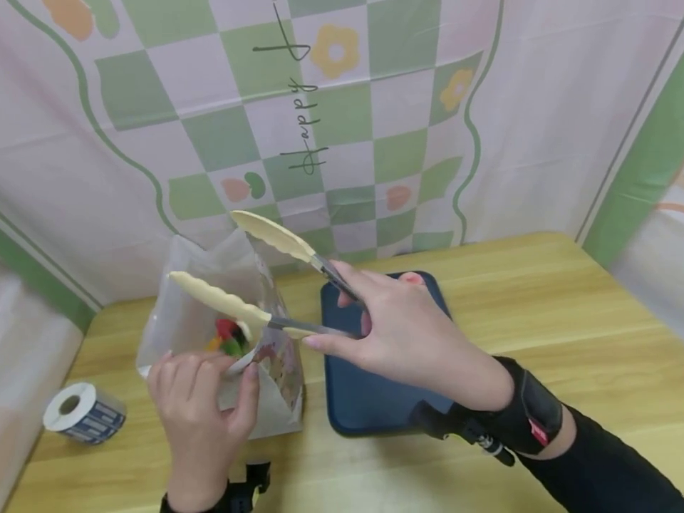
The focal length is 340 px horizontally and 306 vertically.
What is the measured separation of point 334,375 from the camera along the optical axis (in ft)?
1.765

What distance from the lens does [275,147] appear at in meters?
0.492

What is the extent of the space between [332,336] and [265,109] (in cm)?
35.2

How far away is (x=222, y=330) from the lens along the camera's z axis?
1.436 feet

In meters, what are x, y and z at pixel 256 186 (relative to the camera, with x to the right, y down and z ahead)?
(-0.135, -0.124, 0.534)

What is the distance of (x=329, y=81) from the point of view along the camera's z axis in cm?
42.8

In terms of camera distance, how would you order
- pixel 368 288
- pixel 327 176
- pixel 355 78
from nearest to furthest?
1. pixel 368 288
2. pixel 355 78
3. pixel 327 176

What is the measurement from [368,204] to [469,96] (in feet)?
0.761

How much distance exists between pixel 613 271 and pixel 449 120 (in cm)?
42.8

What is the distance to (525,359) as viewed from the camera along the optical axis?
1.785 ft

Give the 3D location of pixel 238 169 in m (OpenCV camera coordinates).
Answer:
(-0.157, -0.145, 0.506)

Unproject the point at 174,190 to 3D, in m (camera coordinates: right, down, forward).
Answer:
(-0.260, -0.114, 0.513)

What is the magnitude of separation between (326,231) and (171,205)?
10.76 inches

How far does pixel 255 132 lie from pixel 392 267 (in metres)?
0.391

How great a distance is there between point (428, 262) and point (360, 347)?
485 millimetres

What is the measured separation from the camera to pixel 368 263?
721mm

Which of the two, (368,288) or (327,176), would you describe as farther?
(327,176)

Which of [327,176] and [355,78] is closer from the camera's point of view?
[355,78]

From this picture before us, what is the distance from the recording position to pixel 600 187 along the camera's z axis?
2.000 ft

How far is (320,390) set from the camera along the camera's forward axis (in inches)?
20.31

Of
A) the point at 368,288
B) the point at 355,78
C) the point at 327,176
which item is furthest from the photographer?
the point at 327,176

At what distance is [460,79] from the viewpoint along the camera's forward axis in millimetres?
476

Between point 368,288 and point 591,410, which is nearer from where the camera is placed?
point 368,288
